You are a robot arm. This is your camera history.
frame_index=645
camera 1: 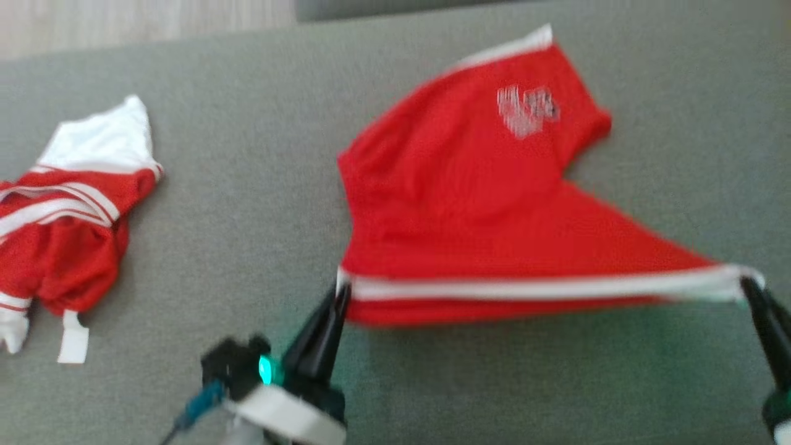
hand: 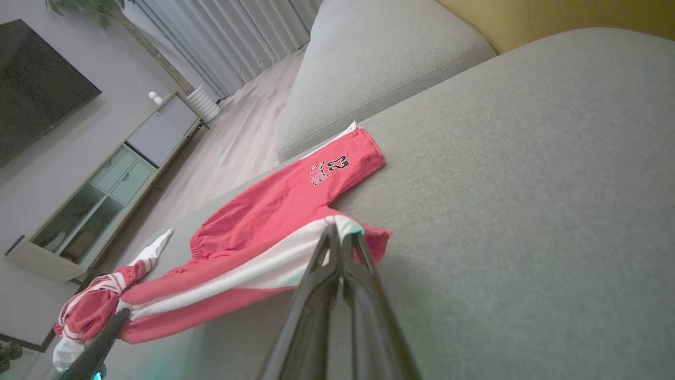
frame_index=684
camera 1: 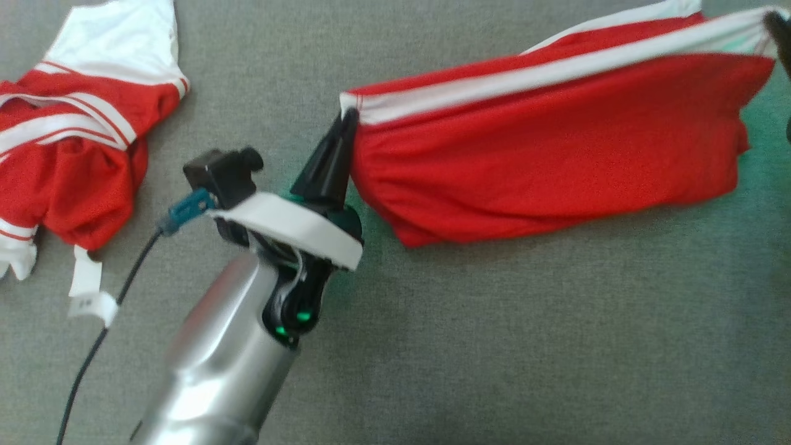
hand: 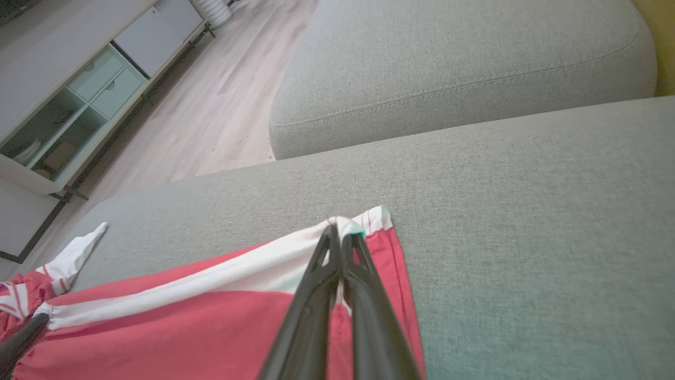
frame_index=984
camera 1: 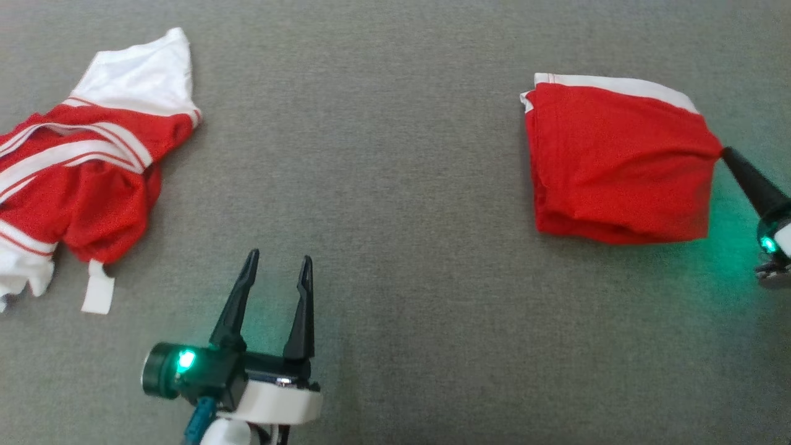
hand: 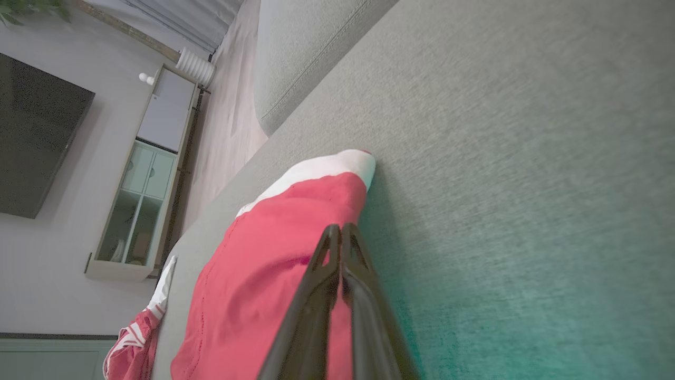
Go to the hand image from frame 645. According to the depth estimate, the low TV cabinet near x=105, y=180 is 1.9 m from the camera.
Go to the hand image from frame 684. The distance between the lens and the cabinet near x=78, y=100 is 1.6 m.
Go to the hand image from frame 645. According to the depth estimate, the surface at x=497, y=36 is 0.5 m from the camera.
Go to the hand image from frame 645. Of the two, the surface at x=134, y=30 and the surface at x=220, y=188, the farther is the surface at x=134, y=30.
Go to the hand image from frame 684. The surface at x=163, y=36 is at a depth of 2.0 m.
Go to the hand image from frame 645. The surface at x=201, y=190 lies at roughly 1.8 m from the camera.
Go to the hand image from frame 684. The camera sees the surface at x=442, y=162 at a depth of 0.2 m.
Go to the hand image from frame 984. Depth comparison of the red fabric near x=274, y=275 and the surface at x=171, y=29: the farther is the surface at x=171, y=29.
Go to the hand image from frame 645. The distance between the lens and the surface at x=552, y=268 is 0.2 m.
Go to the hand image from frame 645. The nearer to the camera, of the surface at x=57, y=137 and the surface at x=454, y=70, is the surface at x=454, y=70.
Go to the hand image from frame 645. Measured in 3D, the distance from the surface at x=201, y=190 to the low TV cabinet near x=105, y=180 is 0.8 m.
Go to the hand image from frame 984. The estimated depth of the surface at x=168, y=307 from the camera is 0.4 m.
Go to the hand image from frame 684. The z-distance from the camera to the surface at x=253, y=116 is 1.3 m.
